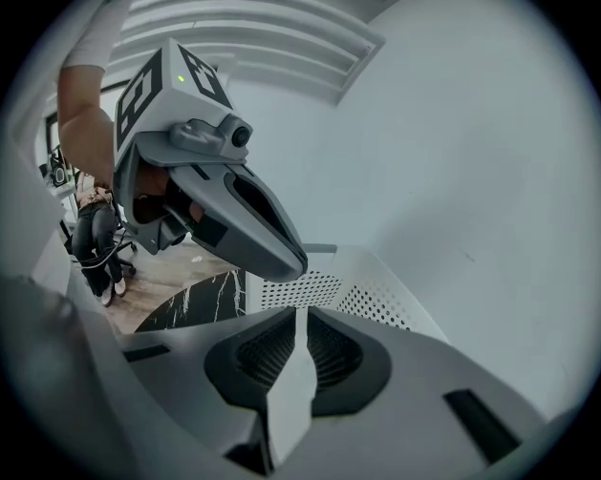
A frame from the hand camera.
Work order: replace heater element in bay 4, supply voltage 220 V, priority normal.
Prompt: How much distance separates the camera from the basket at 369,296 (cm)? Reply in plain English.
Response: The picture puts the basket at 369,296 at a depth of 28.8 cm.

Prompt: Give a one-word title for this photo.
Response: Robotics

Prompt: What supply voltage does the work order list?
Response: 220 V

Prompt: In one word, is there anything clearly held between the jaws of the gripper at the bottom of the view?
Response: Unclear

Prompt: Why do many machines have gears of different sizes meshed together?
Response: Meshing gears of different sizes lets a machine trade speed for turning force, or the other way round.

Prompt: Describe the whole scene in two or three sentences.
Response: A fisheye view looks out over a grey gripper toward a white perforated basket beside a pale wall. At the upper left, a person's arm reaches in with a second grey handheld device topped by a white cube with black-and-white square markers. Behind it are a wooden floor and another person in dark trousers.

